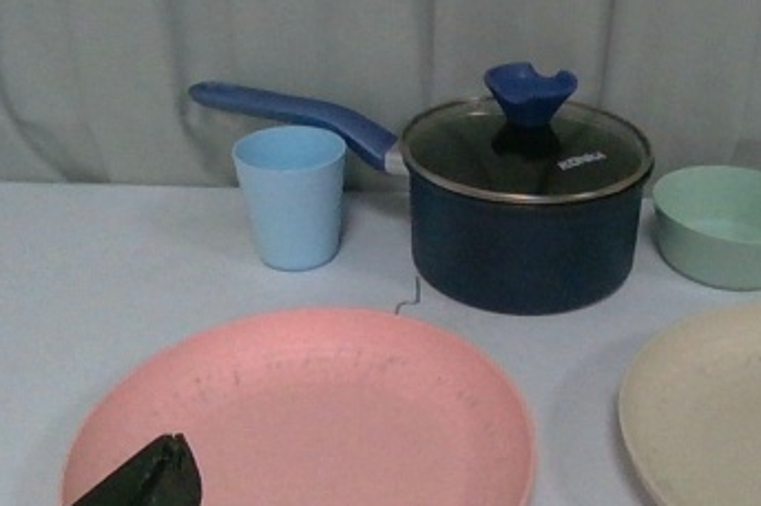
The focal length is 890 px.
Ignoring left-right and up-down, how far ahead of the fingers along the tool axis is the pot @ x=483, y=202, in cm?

40.6 cm

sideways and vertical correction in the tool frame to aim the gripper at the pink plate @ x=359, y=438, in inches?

2.3 in left; 9.8 in down

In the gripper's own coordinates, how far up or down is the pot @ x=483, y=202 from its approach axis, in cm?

17.0 cm down

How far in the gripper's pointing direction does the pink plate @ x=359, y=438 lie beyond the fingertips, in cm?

28.3 cm

